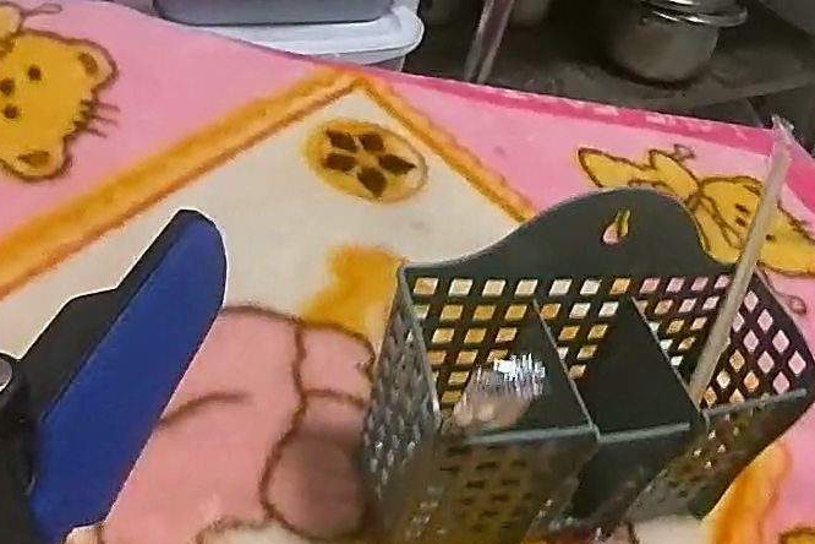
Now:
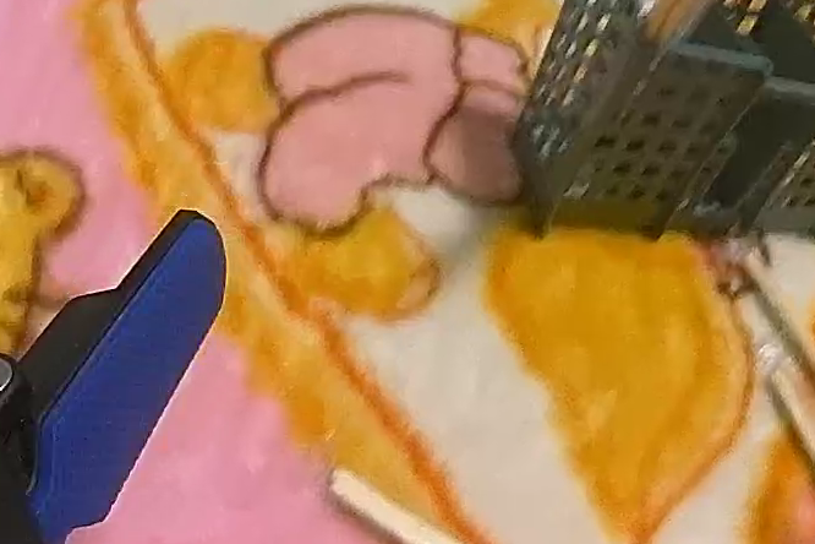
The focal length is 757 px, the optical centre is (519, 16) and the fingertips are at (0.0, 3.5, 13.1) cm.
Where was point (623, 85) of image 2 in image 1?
[434, 470]
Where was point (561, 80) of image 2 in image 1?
[382, 437]
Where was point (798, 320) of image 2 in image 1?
out of view
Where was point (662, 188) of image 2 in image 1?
[507, 521]
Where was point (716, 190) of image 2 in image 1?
[571, 507]
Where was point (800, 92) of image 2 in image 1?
[642, 437]
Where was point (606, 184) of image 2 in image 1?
[447, 519]
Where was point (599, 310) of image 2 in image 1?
out of view
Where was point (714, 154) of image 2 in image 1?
[558, 491]
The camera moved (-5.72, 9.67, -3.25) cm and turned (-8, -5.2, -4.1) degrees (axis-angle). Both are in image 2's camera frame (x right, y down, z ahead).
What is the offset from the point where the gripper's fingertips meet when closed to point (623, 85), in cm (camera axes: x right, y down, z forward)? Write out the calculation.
In image 1: (434, 470)
Lens distortion: too large to triangulate
Depth ≈ 28.0 cm
Right of the camera = (x - centre x) * depth / focal length = (623 - 519) * 28.0 / 757 = 3.8 cm
Down from the camera = (y - centre y) * depth / focal length = (85 - 16) * 28.0 / 757 = 2.6 cm
Offset = (right, down, depth) - fingertips = (3.8, 2.6, 28.0) - (0.0, 3.5, 13.1) = (3.8, -0.9, 14.9) cm
Between the fingers? no
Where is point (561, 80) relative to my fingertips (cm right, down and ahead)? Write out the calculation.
In image 1: (382, 437)
Lens distortion: too large to triangulate
Depth ≈ 32.5 cm
Right of the camera = (x - centre x) * depth / focal length = (561 - 519) * 32.5 / 757 = 1.8 cm
Down from the camera = (y - centre y) * depth / focal length = (80 - 16) * 32.5 / 757 = 2.7 cm
Offset = (right, down, depth) - fingertips = (1.8, 2.7, 32.5) - (0.0, 3.5, 13.1) = (1.8, -0.8, 19.4) cm
Between the fingers? no
